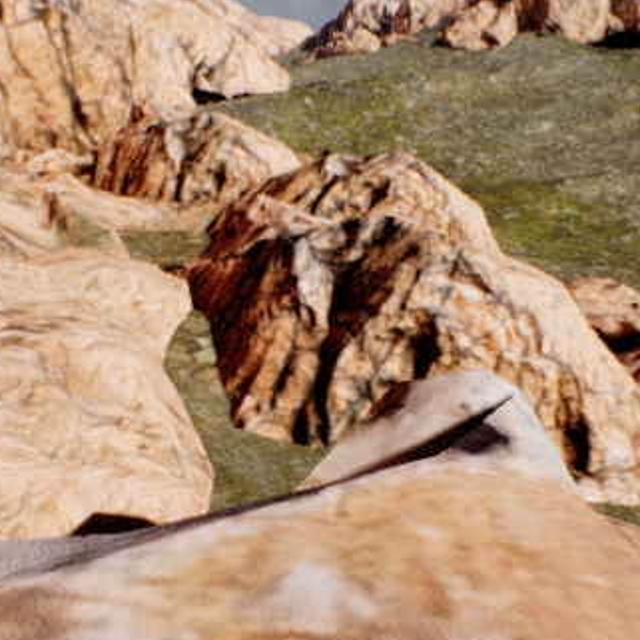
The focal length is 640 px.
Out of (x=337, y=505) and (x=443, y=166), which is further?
(x=443, y=166)

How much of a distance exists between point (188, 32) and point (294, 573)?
270 ft

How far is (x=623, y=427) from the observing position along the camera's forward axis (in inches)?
719

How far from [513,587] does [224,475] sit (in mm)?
13062

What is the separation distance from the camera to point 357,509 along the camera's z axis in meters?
4.40

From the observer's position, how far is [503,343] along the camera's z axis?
18395 millimetres

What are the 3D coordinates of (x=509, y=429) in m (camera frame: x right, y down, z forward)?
(2.01, 1.20, 6.68)

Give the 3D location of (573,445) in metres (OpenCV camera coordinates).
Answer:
(7.33, 3.71, 18.11)

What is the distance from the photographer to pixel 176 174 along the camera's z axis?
46.3 metres

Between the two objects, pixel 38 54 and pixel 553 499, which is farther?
pixel 38 54

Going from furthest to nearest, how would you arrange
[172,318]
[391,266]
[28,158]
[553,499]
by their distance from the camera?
[28,158], [172,318], [391,266], [553,499]

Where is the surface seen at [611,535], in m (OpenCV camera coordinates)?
(2.08, 1.55, 4.35)

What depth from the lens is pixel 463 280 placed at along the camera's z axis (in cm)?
1941

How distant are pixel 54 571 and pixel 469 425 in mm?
5080

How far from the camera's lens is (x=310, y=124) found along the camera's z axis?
74518mm

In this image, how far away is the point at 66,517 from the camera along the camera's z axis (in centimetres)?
1176

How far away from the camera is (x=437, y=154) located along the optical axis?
72730mm

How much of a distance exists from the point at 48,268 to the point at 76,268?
1.04m

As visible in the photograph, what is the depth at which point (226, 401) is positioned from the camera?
19.4 meters

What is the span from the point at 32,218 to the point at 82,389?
22.3m

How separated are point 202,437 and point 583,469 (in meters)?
11.0

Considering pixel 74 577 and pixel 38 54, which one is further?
pixel 38 54

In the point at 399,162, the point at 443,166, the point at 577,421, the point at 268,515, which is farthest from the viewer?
the point at 443,166
